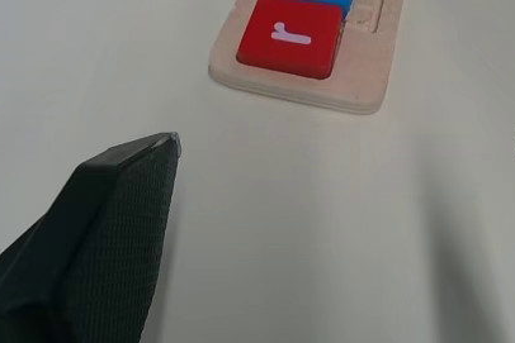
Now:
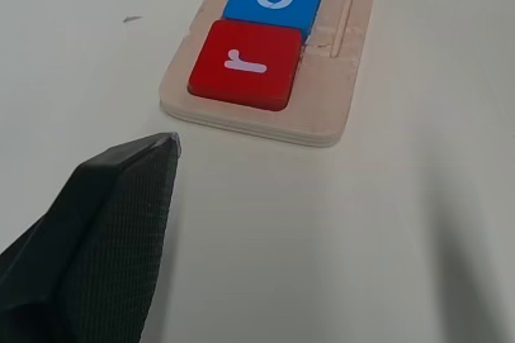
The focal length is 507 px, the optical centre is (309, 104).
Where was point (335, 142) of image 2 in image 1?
[376, 110]
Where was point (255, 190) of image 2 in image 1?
[301, 151]
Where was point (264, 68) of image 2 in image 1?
[308, 40]
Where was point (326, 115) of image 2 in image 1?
[367, 85]
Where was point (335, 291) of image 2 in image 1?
[379, 243]
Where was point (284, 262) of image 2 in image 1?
[331, 216]
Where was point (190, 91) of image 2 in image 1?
[239, 60]
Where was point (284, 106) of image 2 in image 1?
[328, 75]
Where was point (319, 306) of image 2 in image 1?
[364, 256]
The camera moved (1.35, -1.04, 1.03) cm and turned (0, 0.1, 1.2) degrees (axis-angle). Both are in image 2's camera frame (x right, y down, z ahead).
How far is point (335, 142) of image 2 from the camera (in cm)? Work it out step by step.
In image 1: (376, 110)
Lens distortion: small
Without the rotation = (376, 110) rotated by (0, -0.1, -1.2) degrees = (375, 109)
Disparity in x = 375 - 335 = 40 px
Pixels from centre = 375 - 309 = 66 px
Depth = (focal length * move right - pixels from centre * move ahead) / disparity = (507 * 1.35 - 66 * 1.03) / 40 = (684.45 - 67.98) / 40 = 616.47 / 40 = 15.4 cm
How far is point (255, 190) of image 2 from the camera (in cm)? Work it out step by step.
In image 1: (301, 151)
Lens distortion: small
Without the rotation = (301, 151) rotated by (0, -0.1, -1.2) degrees = (301, 151)
Disparity in x = 301 - 255 = 46 px
Pixels from centre = 301 - 309 = -8 px
Depth = (focal length * move right - pixels from centre * move ahead) / disparity = (507 * 1.35 - (-8) * 1.03) / 46 = (684.45 - (-8.24)) / 46 = 692.69 / 46 = 15.1 cm
